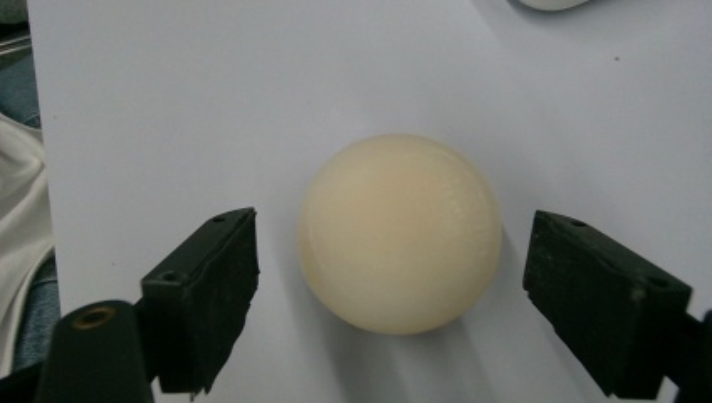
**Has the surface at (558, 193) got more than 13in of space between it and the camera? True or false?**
False

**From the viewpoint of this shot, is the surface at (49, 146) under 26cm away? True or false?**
True

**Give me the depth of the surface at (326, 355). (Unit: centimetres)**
About 13.3cm

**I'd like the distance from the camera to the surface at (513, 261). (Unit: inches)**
About 5.5in

